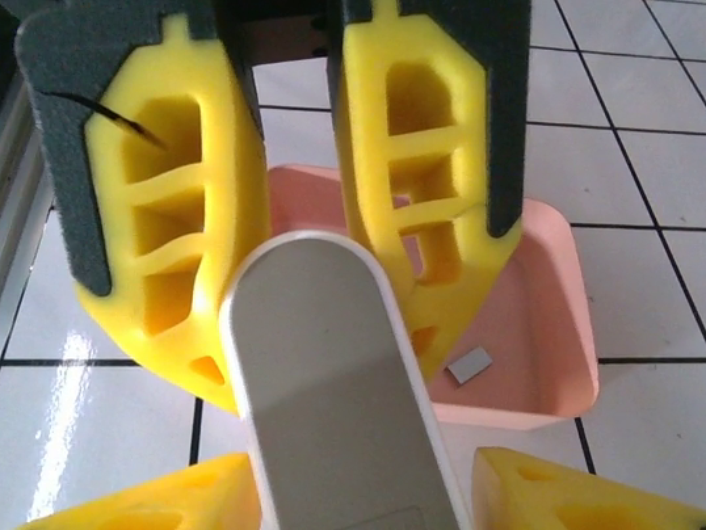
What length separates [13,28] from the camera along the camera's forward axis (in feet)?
1.22

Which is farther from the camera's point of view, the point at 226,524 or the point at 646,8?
the point at 646,8

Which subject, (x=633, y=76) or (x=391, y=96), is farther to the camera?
(x=633, y=76)

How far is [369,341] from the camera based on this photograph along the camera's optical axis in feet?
0.25

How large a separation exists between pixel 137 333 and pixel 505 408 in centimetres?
23.4

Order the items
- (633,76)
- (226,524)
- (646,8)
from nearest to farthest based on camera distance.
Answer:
(226,524) → (633,76) → (646,8)

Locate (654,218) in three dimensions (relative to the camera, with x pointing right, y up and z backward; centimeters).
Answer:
(21.5, 3.3, -36.9)

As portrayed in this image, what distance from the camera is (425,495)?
68 millimetres

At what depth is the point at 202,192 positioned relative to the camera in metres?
0.08

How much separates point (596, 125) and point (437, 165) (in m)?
0.39

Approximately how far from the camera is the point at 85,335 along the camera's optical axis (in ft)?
0.88

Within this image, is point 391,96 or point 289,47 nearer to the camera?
point 391,96

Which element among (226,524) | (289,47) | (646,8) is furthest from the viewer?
(646,8)

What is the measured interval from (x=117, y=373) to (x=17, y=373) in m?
0.05

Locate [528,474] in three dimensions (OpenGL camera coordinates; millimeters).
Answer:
(26, -32, -76)

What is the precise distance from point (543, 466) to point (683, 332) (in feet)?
0.97

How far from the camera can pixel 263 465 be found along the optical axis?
7.0 centimetres

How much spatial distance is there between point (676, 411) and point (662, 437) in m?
0.02

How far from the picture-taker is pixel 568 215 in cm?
35.8

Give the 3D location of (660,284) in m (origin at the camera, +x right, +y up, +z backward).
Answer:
(0.200, -0.012, -0.335)

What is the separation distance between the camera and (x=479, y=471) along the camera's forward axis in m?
0.08

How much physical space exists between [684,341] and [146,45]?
343 millimetres

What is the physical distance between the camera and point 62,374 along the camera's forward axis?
0.840 ft
